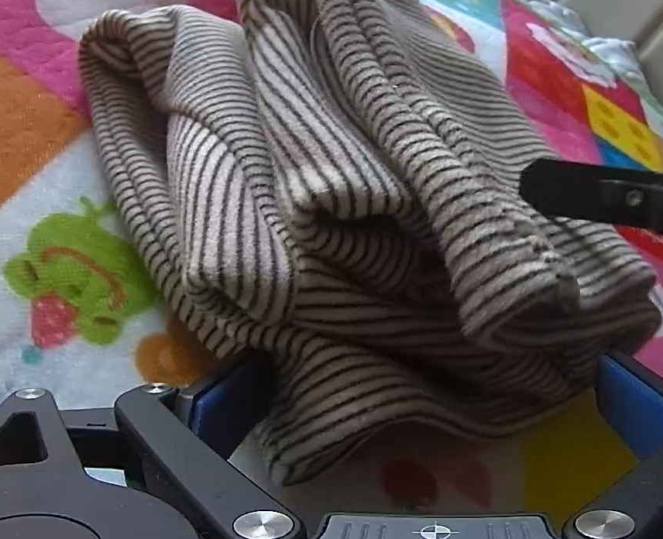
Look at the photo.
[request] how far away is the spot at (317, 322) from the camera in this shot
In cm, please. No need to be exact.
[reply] 14 cm
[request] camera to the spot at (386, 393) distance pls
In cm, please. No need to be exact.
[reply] 14 cm
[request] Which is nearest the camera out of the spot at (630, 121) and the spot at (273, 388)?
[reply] The spot at (273, 388)
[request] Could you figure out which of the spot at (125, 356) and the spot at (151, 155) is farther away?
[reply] The spot at (151, 155)
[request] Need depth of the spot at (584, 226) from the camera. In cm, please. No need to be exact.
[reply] 15 cm
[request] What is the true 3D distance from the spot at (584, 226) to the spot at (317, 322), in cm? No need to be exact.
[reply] 8 cm
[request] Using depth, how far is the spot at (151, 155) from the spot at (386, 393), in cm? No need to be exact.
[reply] 11 cm
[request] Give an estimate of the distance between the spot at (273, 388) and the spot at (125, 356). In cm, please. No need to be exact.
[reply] 5 cm
